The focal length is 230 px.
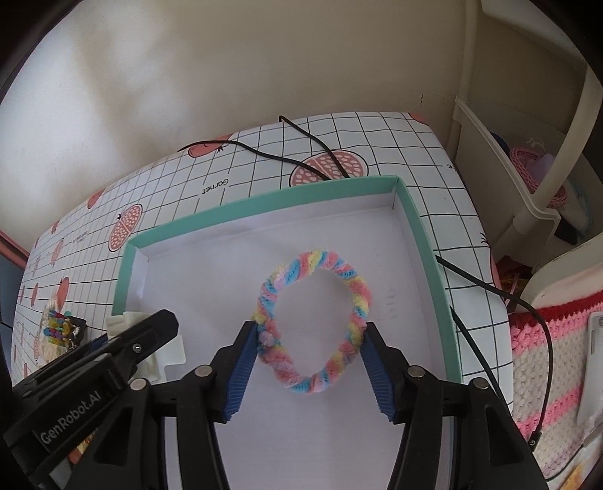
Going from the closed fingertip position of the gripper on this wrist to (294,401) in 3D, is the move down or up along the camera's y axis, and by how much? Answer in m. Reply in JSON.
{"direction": "down", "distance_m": 0.040}

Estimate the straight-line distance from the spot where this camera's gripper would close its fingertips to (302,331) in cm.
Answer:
0.4

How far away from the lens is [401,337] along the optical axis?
4.70 inches

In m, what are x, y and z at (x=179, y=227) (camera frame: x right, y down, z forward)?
(-0.098, -0.029, 0.160)

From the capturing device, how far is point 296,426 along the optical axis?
0.358 feet

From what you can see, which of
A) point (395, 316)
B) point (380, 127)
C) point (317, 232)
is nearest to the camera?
point (395, 316)

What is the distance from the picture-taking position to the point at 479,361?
0.340 feet

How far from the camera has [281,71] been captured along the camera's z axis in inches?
8.89

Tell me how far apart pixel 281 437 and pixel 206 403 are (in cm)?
7.4

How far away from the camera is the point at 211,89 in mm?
241

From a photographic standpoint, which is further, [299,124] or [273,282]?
[299,124]

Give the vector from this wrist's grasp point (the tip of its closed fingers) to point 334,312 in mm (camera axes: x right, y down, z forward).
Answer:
(16, -9, 4)

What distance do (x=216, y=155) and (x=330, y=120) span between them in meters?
0.137

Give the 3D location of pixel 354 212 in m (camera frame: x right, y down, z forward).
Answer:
(0.034, -0.037, 0.156)

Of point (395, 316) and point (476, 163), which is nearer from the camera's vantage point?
point (395, 316)

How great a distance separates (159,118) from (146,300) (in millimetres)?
306

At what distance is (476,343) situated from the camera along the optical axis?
0.110m

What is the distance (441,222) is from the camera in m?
0.149

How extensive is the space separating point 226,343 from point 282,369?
5.0 centimetres

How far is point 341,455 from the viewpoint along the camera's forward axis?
97mm

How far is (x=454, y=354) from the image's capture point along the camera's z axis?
8.7cm

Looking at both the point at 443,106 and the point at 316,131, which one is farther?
the point at 443,106

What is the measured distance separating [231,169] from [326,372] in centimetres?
20.8

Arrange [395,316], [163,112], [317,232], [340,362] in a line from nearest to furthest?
[340,362]
[395,316]
[317,232]
[163,112]

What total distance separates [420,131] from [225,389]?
0.897 feet

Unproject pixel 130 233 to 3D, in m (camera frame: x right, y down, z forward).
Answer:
(-0.206, -0.038, 0.215)

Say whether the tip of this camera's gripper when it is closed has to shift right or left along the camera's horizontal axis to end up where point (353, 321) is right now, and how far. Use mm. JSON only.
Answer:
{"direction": "right", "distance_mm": 23}
